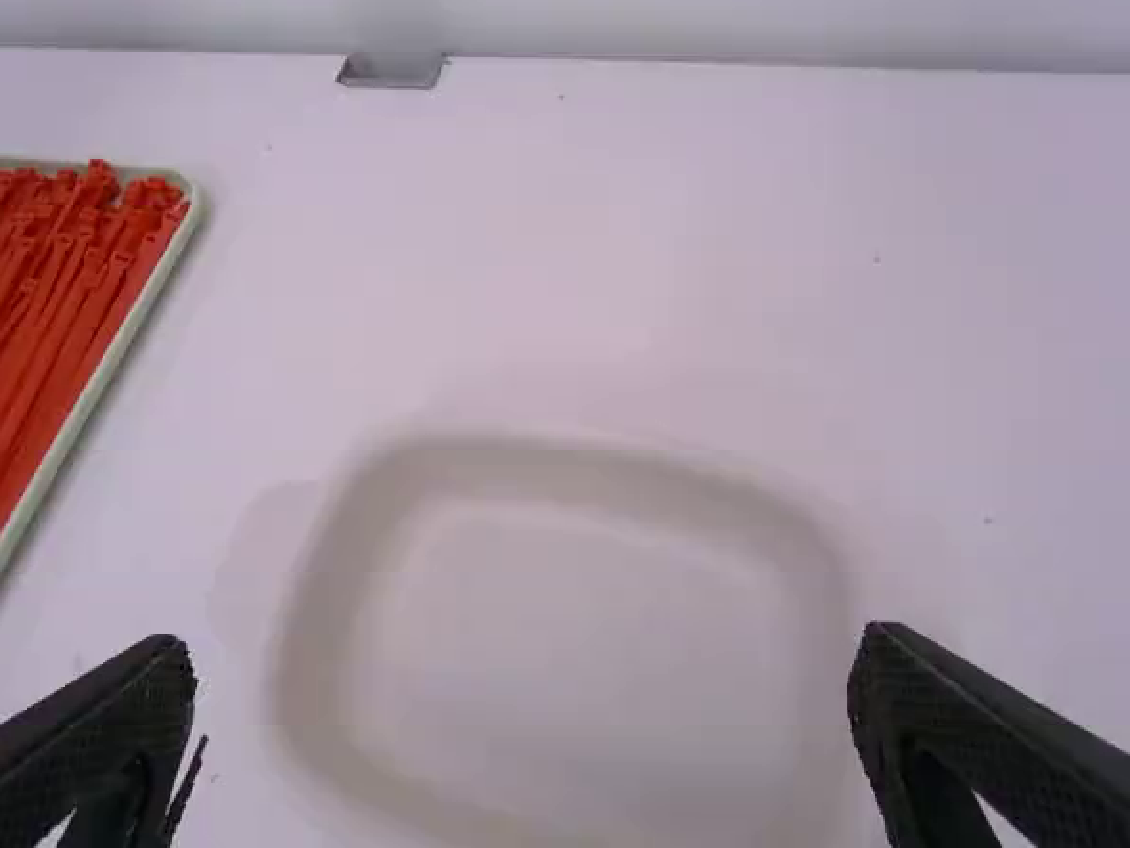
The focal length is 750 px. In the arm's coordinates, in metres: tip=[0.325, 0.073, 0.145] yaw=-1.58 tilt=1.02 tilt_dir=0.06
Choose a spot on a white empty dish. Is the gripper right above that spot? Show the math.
White empty dish: at (558, 638)
Where the gripper would land: (591, 790)
Error right in the image ≈ -0.009 m
Error up in the image ≈ 0.050 m
Image right, in the arm's axes = (cos(yaw), sin(yaw)) = (cos(-1.58), sin(-1.58)) = (-0.009, -1.000)
Image up, in the arm's axes = (-sin(yaw), cos(yaw)) = (1.000, -0.009)
Move = error right × image right + error up × image up = -0.009 × (-0.009, -1.000) + 0.050 × (1.000, -0.009) = (0.050, 0.009) m
New position = tip + move = (0.325, 0.073) + (0.050, 0.009) = (0.375, 0.082) m
Length of the move = √(0.050² + 0.009²) = 0.051 m
Lined up (within 0.02 m)? 0.051 ≥ 0.02, so no
